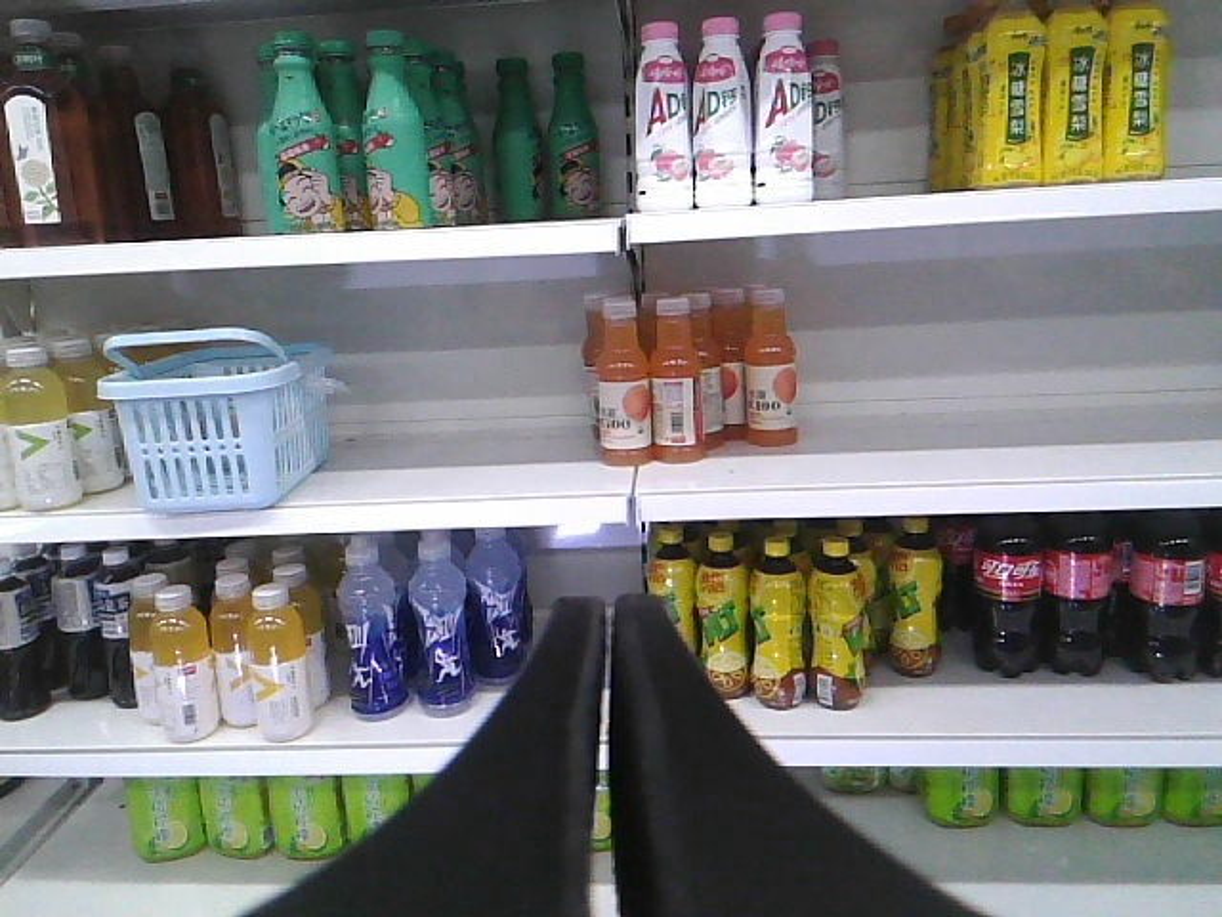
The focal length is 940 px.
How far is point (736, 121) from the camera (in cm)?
101.6
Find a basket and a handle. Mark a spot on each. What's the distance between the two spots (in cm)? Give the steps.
Basket: pixel (222, 425), depth ≈ 101.0 cm
Handle: pixel (205, 335), depth ≈ 99.0 cm
Gap across the image ≈ 9.4 cm
Depth gap = 101.0 - 99.0 = 2.0 cm
Total distance = sqrt(gap across the image^2 + depth gap^2) = sqrt(9.4^2 + 2.0^2) = 9.6 cm
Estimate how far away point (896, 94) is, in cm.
122.6
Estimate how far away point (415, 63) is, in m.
1.053
